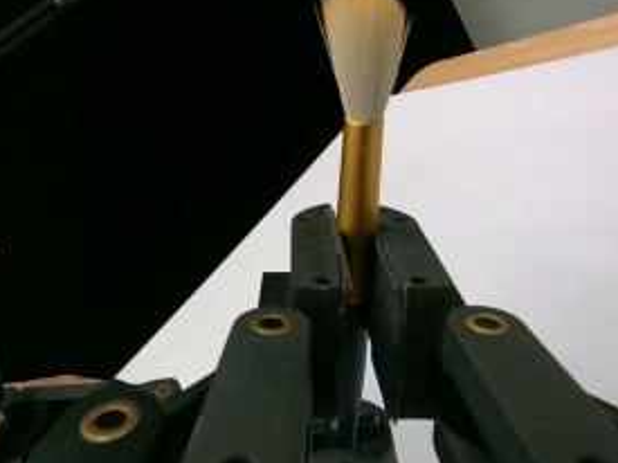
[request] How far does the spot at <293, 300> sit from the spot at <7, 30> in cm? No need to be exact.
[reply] 118 cm
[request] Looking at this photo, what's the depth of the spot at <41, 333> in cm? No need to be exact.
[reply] 109 cm
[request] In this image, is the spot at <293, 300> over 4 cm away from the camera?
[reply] yes
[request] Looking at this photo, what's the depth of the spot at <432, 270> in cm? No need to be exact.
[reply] 8 cm
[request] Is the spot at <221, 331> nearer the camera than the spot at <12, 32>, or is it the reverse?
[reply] the spot at <221, 331>
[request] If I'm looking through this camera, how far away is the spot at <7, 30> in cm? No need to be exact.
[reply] 99 cm
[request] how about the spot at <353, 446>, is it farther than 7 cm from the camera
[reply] yes
